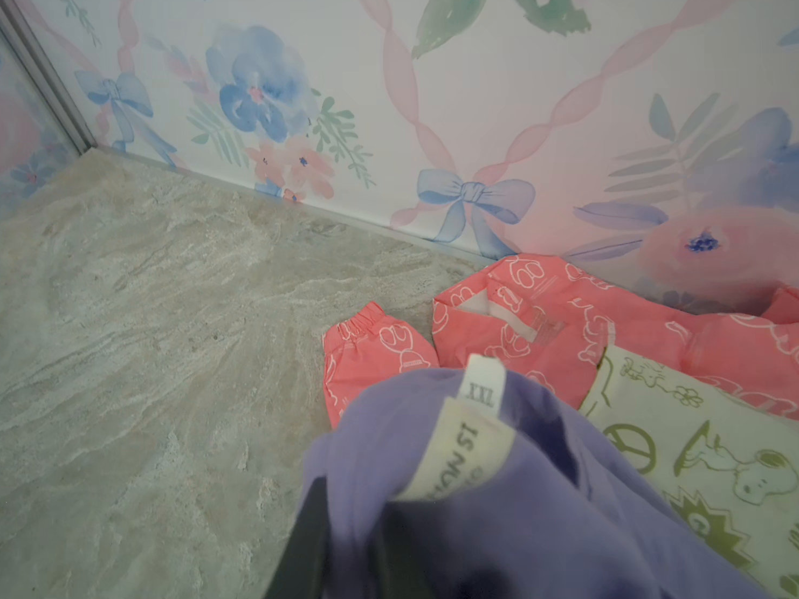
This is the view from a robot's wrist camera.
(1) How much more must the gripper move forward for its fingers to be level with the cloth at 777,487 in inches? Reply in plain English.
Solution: Something like 3.1 inches.
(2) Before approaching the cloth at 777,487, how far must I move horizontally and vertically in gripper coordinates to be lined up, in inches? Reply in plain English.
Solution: You'd move 10.1 inches to the right and 4.2 inches down.
